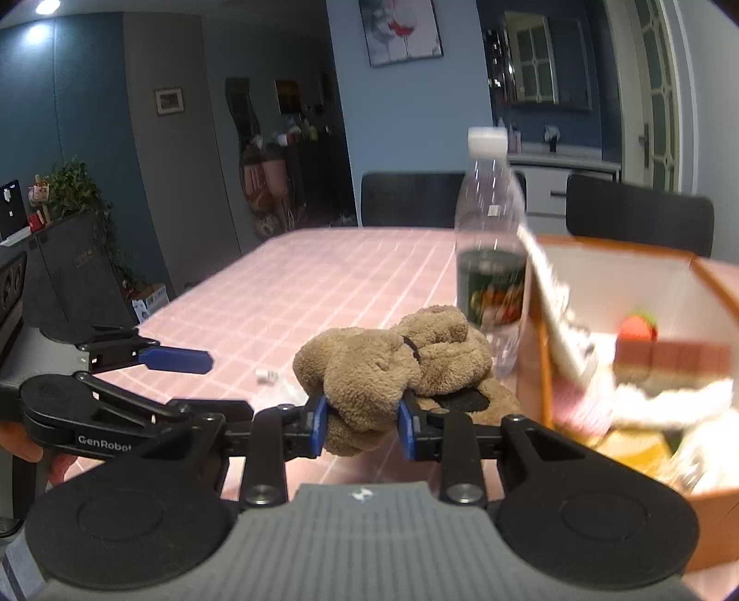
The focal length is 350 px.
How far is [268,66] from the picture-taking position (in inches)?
102.42

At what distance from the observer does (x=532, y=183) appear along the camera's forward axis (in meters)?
1.72

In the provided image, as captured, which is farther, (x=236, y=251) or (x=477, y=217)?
(x=236, y=251)

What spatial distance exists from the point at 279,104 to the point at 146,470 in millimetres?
3581

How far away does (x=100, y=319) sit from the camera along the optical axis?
1.43 metres

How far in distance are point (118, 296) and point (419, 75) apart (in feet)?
6.70

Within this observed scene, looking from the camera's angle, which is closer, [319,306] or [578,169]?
[319,306]

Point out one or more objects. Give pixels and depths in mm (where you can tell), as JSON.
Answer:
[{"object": "bench", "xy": [295, 287], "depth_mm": 563}, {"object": "orange box", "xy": [711, 522]}, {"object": "soft toy", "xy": [388, 364], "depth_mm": 134}, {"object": "clear water bottle", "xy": [492, 258]}]

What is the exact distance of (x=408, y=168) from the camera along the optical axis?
1904mm

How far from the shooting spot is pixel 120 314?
61.11 inches

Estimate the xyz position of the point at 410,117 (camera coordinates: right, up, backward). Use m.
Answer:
(0.254, 1.104, -1.738)

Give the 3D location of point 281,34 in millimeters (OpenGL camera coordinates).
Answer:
(-852, 2803, -2597)

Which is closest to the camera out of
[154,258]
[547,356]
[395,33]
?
[547,356]

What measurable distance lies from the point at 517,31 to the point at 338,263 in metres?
2.43

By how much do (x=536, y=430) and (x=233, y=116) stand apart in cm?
309.3

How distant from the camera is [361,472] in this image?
0.797 feet

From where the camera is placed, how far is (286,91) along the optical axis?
115.02 inches

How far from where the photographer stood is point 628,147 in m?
1.30
